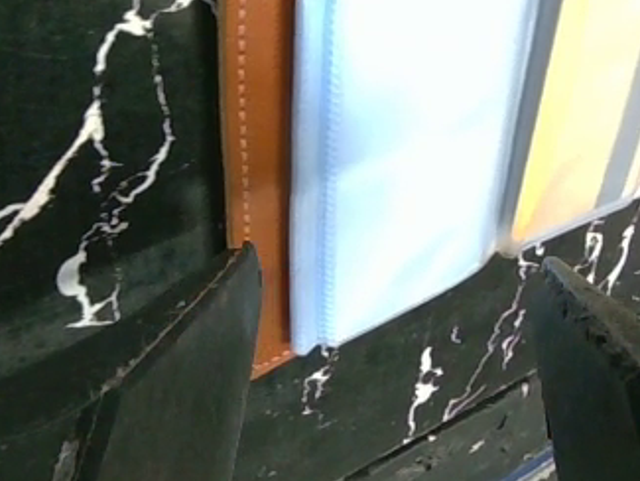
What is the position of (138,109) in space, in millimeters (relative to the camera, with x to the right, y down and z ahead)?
(-32, -24, 141)

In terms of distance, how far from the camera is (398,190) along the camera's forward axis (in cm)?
17.5

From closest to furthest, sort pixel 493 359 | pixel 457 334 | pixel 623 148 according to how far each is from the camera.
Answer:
pixel 623 148
pixel 457 334
pixel 493 359

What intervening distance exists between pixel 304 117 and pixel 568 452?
7.6 centimetres

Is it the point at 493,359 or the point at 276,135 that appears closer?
the point at 276,135

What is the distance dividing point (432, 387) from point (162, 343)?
175 mm

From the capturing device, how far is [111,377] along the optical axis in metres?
0.089

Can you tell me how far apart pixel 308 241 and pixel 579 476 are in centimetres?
8.1

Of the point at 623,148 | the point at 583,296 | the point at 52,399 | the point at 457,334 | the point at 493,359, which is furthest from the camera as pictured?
the point at 493,359

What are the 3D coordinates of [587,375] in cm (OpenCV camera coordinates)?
(3.5, 1.7, 9.9)

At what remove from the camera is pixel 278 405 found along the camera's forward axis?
0.216 metres

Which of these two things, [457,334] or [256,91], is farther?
[457,334]

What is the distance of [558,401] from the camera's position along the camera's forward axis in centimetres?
11.8

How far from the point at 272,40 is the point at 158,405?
7.2 centimetres

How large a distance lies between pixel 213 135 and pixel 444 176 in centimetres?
5.8

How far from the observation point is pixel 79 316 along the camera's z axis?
0.526 feet

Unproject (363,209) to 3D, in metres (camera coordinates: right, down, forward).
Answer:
(0.010, -0.007, 0.172)

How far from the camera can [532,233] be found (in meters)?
0.218

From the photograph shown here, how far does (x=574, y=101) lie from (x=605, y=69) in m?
0.012

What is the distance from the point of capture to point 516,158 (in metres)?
0.195

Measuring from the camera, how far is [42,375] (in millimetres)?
90

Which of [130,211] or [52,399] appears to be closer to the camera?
[52,399]

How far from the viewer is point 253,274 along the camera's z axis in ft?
0.474
